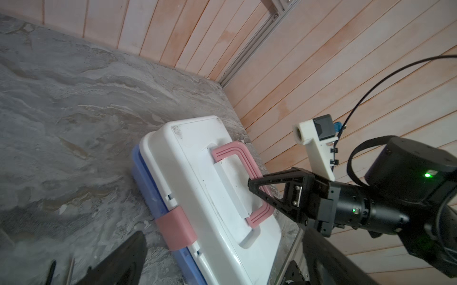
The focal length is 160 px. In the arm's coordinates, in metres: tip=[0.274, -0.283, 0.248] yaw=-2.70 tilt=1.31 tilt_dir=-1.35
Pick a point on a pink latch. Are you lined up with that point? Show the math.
Pink latch: at (173, 225)
Spot straight below the gripper: (116, 282)
Error right in the image ≈ 0.030 m
Error up in the image ≈ 0.054 m
Image right, in the arm's axes = (cos(yaw), sin(yaw)) = (cos(-2.70), sin(-2.70)) = (-0.904, -0.427)
Image up, in the arm's axes = (-sin(yaw), cos(yaw)) = (0.427, -0.904)
Move = error right × image right + error up × image up = 0.030 × (-0.904, -0.427) + 0.054 × (0.427, -0.904) = (-0.004, -0.062) m
New position = tip + move = (0.274, -0.283) + (-0.004, -0.062) = (0.270, -0.345) m
Length of the move = √((-0.004)² + (-0.062)²) = 0.062 m
Lined up (within 0.02 m)? 0.062 ≥ 0.02, so no
